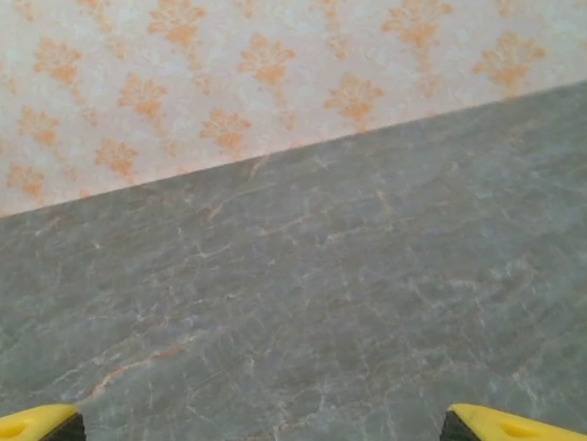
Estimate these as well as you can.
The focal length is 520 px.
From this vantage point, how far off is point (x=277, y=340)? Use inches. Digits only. 14.5
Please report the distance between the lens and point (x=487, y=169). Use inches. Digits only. 17.2
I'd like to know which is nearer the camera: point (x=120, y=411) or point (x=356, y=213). point (x=120, y=411)
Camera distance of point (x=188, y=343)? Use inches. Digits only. 15.5
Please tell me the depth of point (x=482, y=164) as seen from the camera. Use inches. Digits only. 17.5
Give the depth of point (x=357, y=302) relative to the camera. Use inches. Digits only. 14.7
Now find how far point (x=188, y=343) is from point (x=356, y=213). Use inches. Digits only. 7.0
